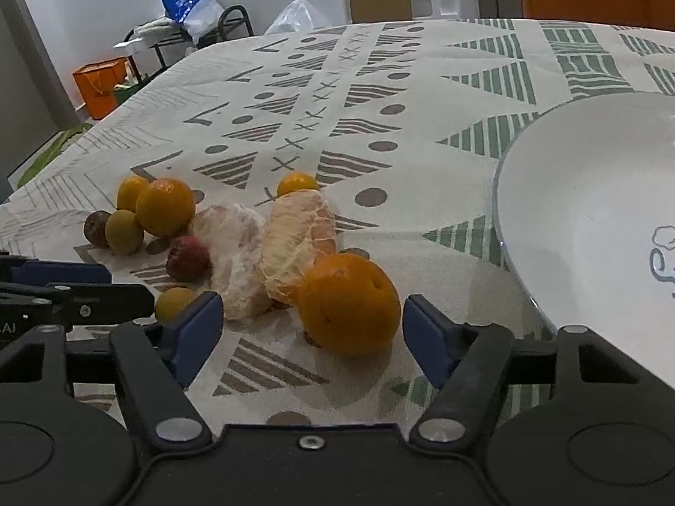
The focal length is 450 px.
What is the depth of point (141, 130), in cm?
41.4
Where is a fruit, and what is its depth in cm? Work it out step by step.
Pixel: (166, 205)
Edge pixels: (148, 186), (183, 228)
Size in pixels = sqrt((183 - 148)**2 + (228 - 186)**2) = 55 px
Actual size ~ 3.3 cm
Distance = focal length * actual size / size in pixels = 450 * 3.3 / 55 = 27.0 cm
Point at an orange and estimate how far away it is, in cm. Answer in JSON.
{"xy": [350, 307], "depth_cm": 16.4}
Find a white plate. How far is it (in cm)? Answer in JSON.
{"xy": [636, 207], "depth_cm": 18.9}
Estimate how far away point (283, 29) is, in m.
1.623
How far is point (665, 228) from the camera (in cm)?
17.5
